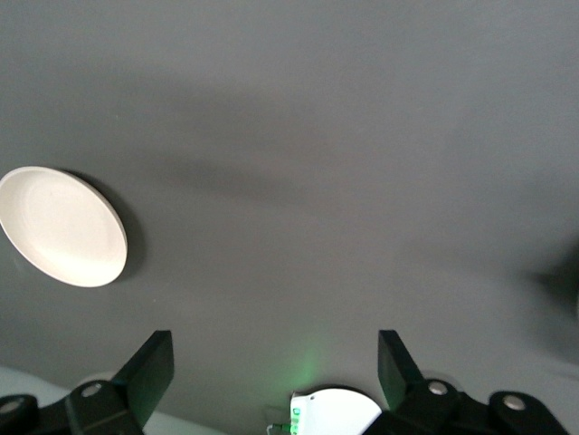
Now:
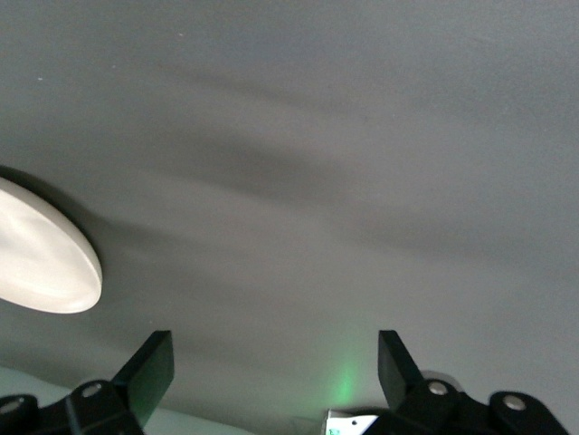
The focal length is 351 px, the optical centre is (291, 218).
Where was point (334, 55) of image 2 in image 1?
[269, 106]
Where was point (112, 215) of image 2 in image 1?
[141, 207]
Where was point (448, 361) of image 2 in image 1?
[371, 323]
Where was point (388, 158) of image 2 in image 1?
[303, 161]
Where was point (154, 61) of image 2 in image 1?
[179, 110]
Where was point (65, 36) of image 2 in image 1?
[135, 98]
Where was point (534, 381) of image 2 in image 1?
[435, 339]
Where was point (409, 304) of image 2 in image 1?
[334, 269]
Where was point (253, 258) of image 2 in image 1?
[230, 236]
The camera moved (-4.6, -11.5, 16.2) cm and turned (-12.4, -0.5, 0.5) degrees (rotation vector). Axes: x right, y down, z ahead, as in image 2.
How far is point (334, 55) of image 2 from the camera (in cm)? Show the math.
In image 1: (269, 106)
Lens distortion: small
With the camera's turn undone = (269, 106) rotated by (12.4, 0.5, -0.5) degrees = (269, 15)
Disparity in x = 269 - 334 = -65 px
Pixels from centre = 269 - 291 = -22 px
Depth = (focal length * move right - pixels from centre * move ahead) / disparity = (351 * (-4.6) - (-22) * 16.2) / (-65) = (-1614.6 - (-356.4)) / (-65) = -1258.2 / (-65) = 19.4 cm
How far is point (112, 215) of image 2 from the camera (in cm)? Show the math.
In image 1: (141, 207)
Lens distortion: small
With the camera's turn undone = (141, 207) rotated by (12.4, 0.5, -0.5) degrees = (140, 131)
Disparity in y = 131 - 215 = -84 px
Pixels from centre = 131 - 218 = -87 px
Depth = (focal length * move down - pixels from centre * move ahead) / disparity = (351 * (-11.5) - (-87) * 16.2) / (-84) = (-4036.5 - (-1409.4)) / (-84) = -2627.1 / (-84) = 31.3 cm
